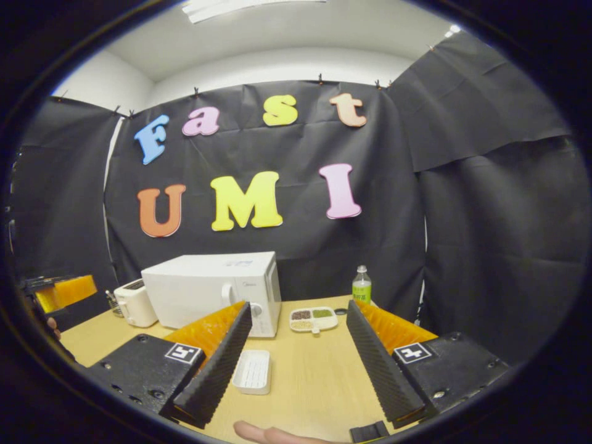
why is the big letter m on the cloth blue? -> it isn't blue, it's yellow
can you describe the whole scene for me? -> a two-jawed gripper with black and orange fingers is reaching over a light wooden table. on the table there's a white microwave, a divided white dish, a small white tray and a bottle with a green label. black cloth hangs behind it all, decorated with big colorful letters.
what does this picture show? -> a fisheye view of a gripper over a wooden table with a microwave and some containers, in front of a black cloth with colorful letters on it.
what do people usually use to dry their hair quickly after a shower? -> a hair dryer
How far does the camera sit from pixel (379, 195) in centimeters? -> Approximately 91.5 centimeters.
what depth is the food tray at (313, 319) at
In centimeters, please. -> 58.2 centimeters, roughly.
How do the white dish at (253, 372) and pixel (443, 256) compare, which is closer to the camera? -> The closer one is the white dish at (253, 372).
